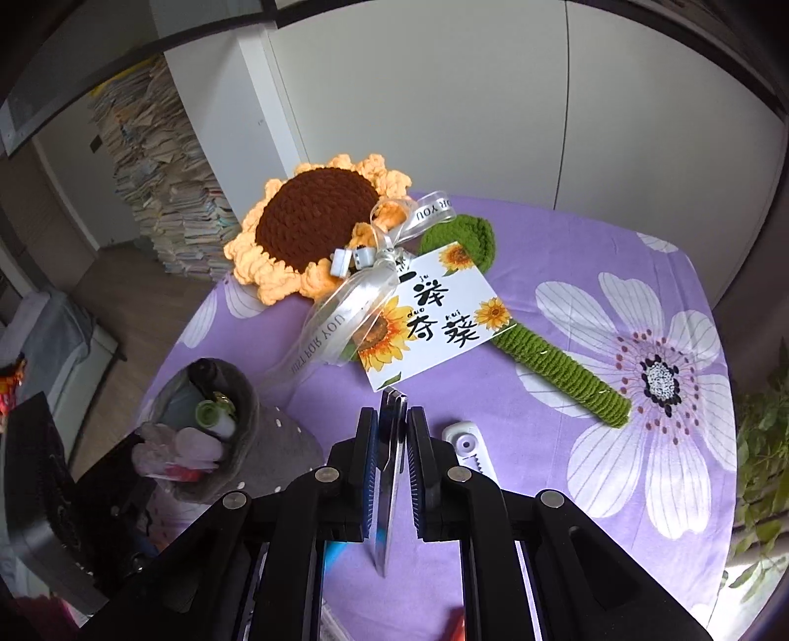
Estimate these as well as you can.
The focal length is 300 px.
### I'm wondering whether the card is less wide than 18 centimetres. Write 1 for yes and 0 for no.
1

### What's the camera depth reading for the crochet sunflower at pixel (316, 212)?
The camera is 25.2 centimetres from the crochet sunflower at pixel (316, 212).

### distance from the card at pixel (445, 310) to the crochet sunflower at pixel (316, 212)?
About 14.5 centimetres.

